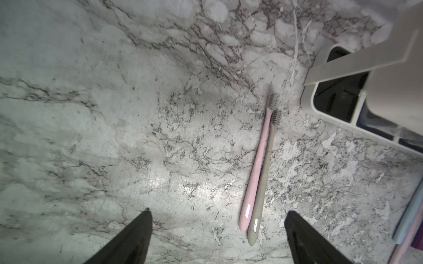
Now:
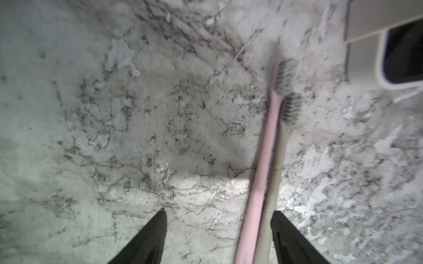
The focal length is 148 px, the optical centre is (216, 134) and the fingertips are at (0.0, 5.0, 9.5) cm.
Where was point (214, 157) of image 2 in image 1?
[234, 141]
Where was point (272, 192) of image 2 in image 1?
[265, 165]
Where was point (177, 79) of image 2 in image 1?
[220, 97]
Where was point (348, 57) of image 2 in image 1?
[302, 94]
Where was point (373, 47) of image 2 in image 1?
[313, 90]
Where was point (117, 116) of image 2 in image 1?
[185, 113]
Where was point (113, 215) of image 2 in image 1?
[170, 173]
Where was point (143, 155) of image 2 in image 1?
[195, 136]
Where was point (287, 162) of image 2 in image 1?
[274, 149]
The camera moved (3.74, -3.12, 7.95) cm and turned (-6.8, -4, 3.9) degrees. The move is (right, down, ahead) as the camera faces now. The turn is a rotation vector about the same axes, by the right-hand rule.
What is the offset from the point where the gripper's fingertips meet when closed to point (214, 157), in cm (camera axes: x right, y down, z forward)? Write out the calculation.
Same point in image 1: (234, 141)
Lens distortion: small
Without the rotation = (234, 141) rotated by (6.8, 4, -3.9) degrees = (244, 122)
Disparity in y = 122 − 157 = -35 px
Pixels from centre = 122 − 134 = -12 px
Depth = (focal length × move down − pixels from centre × move ahead) ÷ disparity = (148 × (-3.12) − (-12) × 7.95) ÷ (-35) = (-461.76 − (-95.4)) ÷ (-35) = -366.36 ÷ (-35) = 10.5 cm
Right of the camera = (x − centre x) × depth ÷ focal length = (214 − 216) × 10.5 ÷ 148 = -0.1 cm
Down from the camera = (y − centre y) × depth ÷ focal length = (157 − 134) × 10.5 ÷ 148 = 1.6 cm
From the fingertips = (right, down, depth) − fingertips = (-0.1, 1.6, 10.5) − (0.0, 5.0, 9.5) = (-0.1, -3.4, 1.0) cm
Between the fingers? no
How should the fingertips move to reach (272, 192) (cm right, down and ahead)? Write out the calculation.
Same point in image 1: (265, 165)
Lens distortion: small
Without the rotation = (265, 165) rotated by (6.8, 4, -3.9) degrees = (277, 144)
Disparity in y = 144 − 192 = -48 px
Pixels from centre = 144 − 134 = 10 px
Depth = (focal length × move down − pixels from centre × move ahead) ÷ disparity = (148 × (-3.12) − 10 × 7.95) ÷ (-48) = (-461.76 − 79.5) ÷ (-48) = -541.26 ÷ (-48) = 11.3 cm
Right of the camera ≈ 4.3 cm
Down from the camera ≈ 4.1 cm
From the fingertips = (right, down, depth) − fingertips = (4.3, 4.1, 11.3) − (0.0, 5.0, 9.5) = (4.3, -0.9, 1.8) cm
Between the fingers? no
